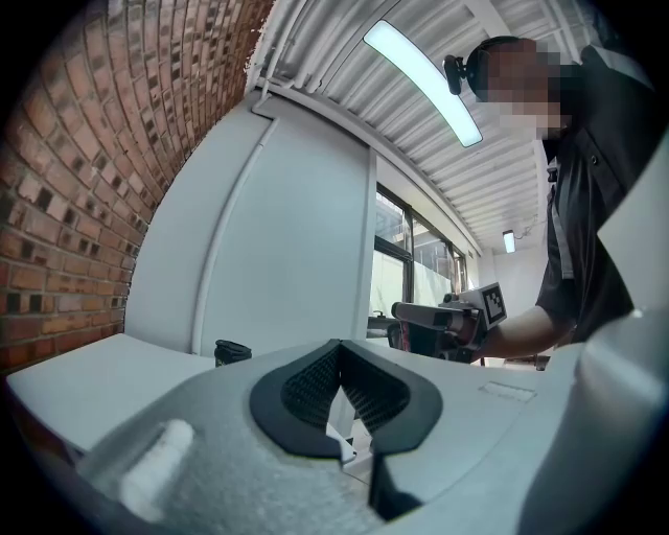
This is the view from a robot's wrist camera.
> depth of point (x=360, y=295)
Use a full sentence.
The range from the camera to point (x=360, y=295) is 3.5 feet.
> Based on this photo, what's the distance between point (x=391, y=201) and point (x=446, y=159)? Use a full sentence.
The straight-line distance between point (x=391, y=201) and point (x=446, y=159) is 3.0 feet.
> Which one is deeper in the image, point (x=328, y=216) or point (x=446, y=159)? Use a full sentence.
Between point (x=446, y=159) and point (x=328, y=216), the object deeper in the scene is point (x=446, y=159).
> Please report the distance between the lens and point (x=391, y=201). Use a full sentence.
From where the picture was taken, point (x=391, y=201) is about 6.6 feet away.
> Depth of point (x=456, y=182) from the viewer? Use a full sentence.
Along the camera's viewing axis, point (x=456, y=182) is 6.0 feet out.
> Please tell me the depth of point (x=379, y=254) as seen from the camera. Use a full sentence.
Point (x=379, y=254) lies at roughly 5.7 feet from the camera.
